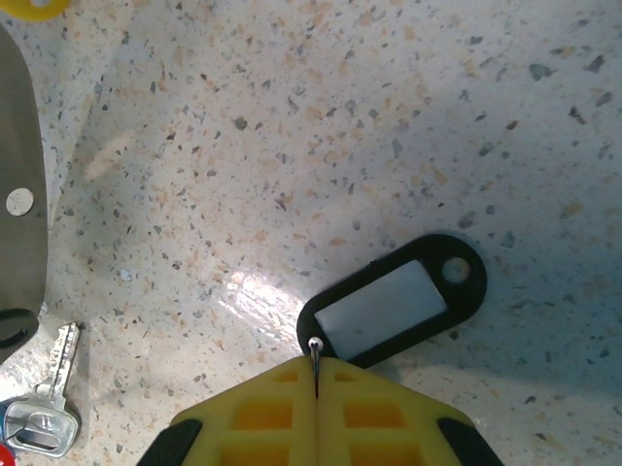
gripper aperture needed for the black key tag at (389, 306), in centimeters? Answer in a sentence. Side to side, the width of the black key tag at (389, 306) is about 2.3 cm.
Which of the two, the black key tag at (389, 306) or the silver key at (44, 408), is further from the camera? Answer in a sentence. Seen from the camera, of the black key tag at (389, 306) and the silver key at (44, 408) the further one is the silver key.
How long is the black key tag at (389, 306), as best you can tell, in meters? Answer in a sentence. The physical length of the black key tag at (389, 306) comes to roughly 0.051 m.
